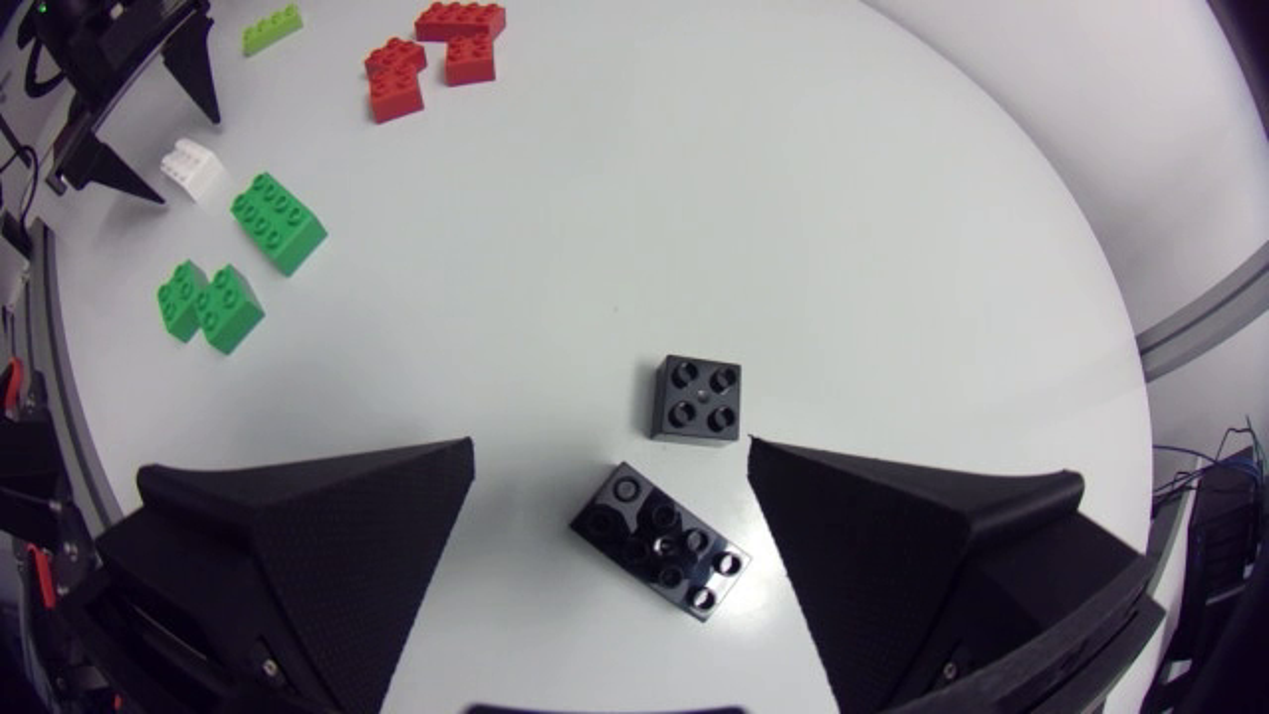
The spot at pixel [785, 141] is 0 mm above the table.
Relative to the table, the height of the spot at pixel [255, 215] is 20 mm.
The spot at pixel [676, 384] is 19 mm above the table.
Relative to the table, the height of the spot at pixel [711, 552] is 20 mm.
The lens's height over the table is 181 mm.
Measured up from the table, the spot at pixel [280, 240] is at 20 mm.
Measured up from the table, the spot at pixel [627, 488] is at 16 mm.
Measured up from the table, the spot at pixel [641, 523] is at 20 mm.
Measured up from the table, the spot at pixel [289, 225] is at 19 mm.
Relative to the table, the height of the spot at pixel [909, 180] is 0 mm.
